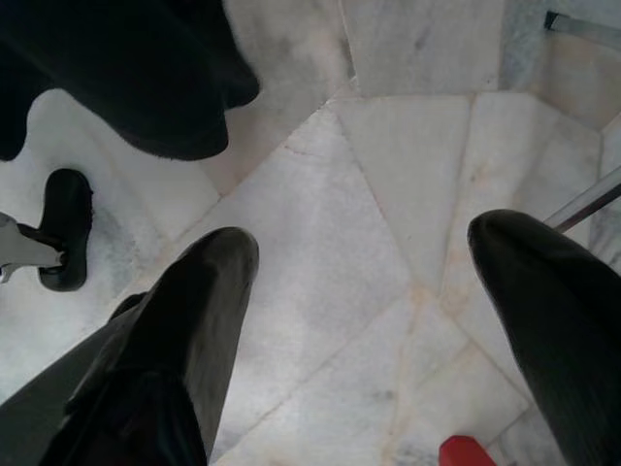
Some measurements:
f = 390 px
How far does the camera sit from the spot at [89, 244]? 57.5 cm.
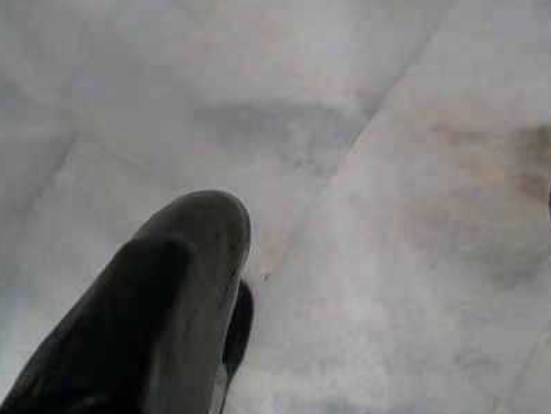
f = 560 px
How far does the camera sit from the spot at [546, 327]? 63.4 cm.
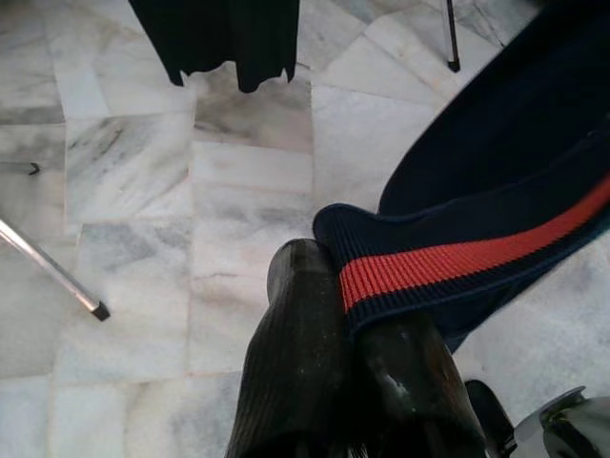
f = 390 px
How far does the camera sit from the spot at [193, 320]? 77.5 cm.
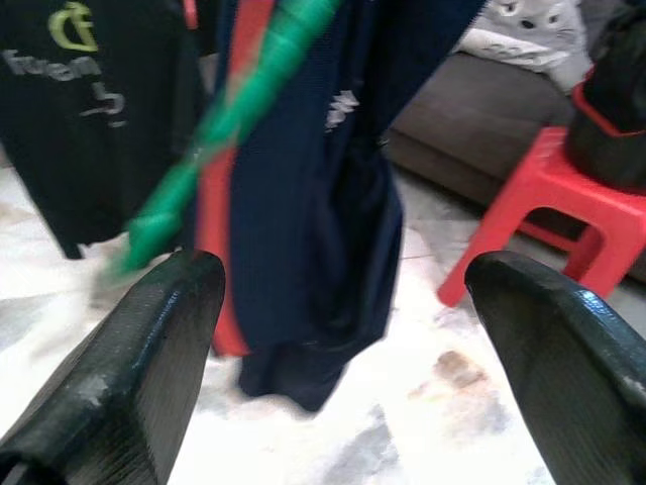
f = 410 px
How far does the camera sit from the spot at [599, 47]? 80.0 cm.
